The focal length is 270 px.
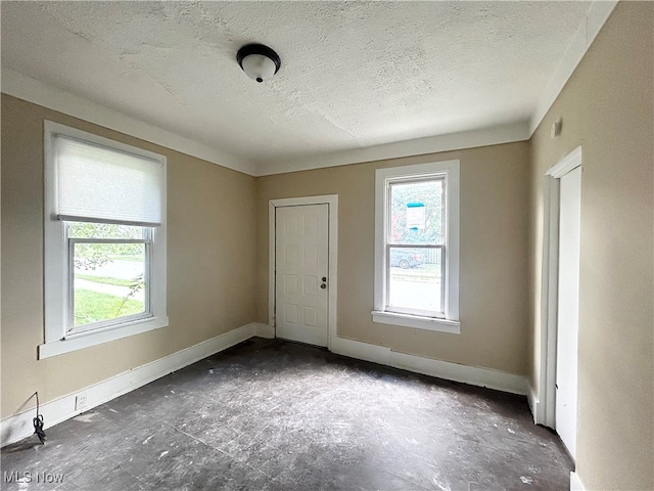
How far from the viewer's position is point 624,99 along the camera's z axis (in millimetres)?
1066

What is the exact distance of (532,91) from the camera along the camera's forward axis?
6.59 feet

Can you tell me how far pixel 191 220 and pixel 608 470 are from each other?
366 centimetres

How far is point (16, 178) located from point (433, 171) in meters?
3.50

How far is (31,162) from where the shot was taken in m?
1.96

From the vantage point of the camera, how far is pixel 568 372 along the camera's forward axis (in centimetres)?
185

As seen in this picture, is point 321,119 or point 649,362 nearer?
point 649,362

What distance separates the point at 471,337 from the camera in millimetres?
2777

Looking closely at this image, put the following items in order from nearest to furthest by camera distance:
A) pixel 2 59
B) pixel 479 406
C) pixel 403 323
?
1. pixel 2 59
2. pixel 479 406
3. pixel 403 323

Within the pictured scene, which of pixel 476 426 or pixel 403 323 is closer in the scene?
pixel 476 426

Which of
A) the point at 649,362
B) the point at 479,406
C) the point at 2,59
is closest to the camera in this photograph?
the point at 649,362

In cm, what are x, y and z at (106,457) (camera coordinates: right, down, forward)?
(-142, 137, 176)

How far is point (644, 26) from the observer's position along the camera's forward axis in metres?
0.94

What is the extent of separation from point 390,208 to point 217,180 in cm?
222

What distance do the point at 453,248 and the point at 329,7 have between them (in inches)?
92.3

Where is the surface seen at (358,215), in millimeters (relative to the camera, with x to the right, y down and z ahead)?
(386, -374, 3367)

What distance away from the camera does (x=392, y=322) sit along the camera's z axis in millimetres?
3154

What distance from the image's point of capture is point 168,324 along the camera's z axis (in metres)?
2.93

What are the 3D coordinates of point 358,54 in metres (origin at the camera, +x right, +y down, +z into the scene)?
(0.19, -1.14, 1.62)

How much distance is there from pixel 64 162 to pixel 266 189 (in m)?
2.22

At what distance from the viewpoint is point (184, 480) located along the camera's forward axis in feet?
5.25

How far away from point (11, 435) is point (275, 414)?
1789 mm

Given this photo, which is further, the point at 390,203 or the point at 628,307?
the point at 390,203
